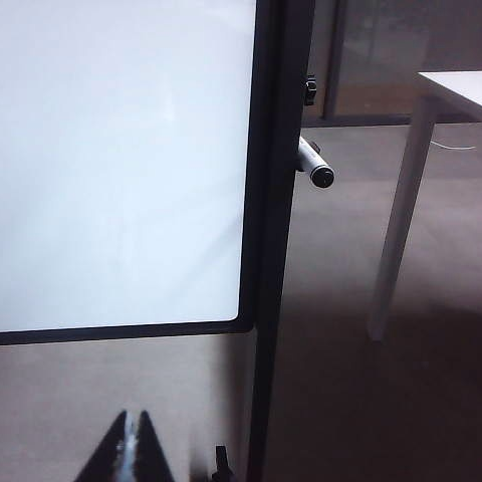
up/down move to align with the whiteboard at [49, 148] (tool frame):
Down by 44mm.
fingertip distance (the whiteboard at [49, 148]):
296mm.
